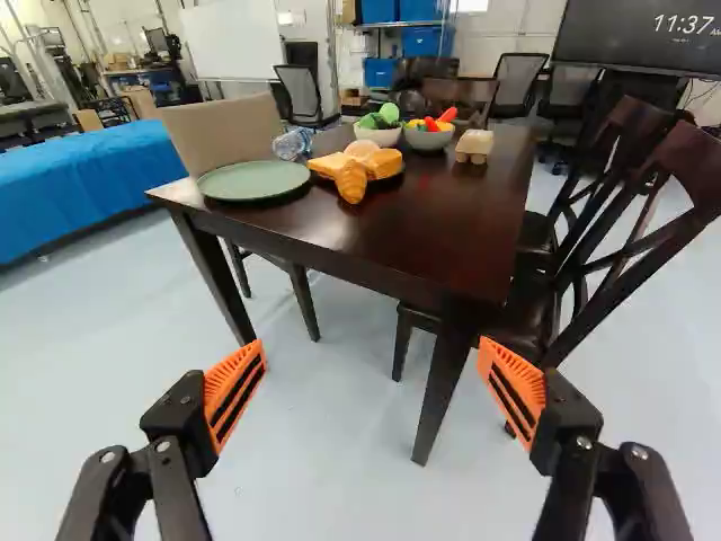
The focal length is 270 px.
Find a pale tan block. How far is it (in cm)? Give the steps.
Location: (474, 145)
Endpoints: (455, 145), (491, 148)
Span in pixels = √((491 − 455)² + (148 − 145)²) = 36 px
Physical span ≈ 9.4 cm
Depth = focal length × physical span ÷ span in pixels = 270 × 9.4 ÷ 36 = 70.5 cm
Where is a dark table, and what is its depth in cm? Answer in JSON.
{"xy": [451, 231], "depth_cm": 46.6}
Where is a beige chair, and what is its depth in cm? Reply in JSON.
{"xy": [225, 130], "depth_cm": 104.8}
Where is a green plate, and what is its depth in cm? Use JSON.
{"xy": [255, 180], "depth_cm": 64.8}
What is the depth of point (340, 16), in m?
3.039
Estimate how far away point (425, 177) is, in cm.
67.9
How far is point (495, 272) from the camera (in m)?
0.377
